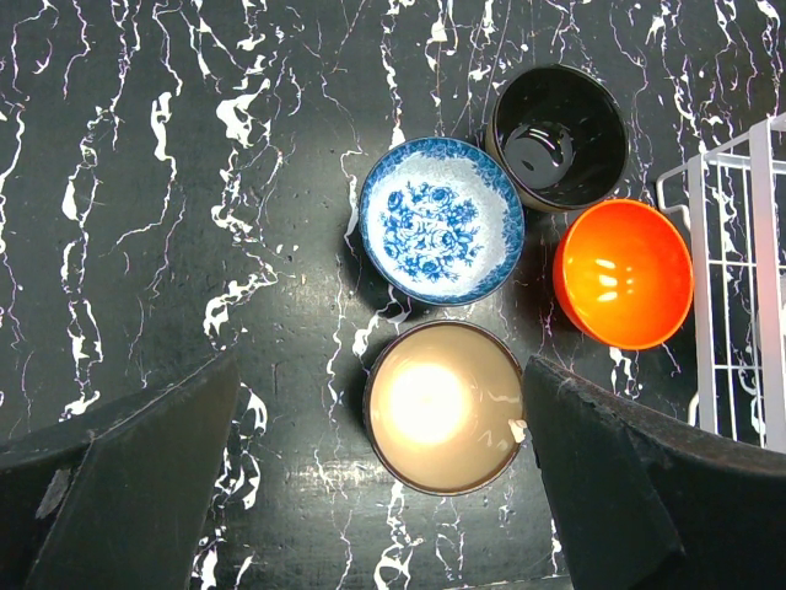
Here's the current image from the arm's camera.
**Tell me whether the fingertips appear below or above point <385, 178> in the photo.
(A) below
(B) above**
A

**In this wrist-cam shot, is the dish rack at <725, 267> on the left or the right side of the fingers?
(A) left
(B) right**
B

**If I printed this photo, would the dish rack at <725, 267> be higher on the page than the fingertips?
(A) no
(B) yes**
B

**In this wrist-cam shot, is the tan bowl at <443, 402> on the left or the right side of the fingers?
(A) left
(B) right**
B

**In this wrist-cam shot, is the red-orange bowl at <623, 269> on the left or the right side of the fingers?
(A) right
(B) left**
A

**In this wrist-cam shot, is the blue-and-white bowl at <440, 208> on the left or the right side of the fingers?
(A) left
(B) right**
B

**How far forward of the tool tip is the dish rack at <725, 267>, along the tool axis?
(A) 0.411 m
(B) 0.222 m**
B

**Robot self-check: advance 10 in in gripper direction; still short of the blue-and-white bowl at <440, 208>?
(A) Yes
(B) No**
B

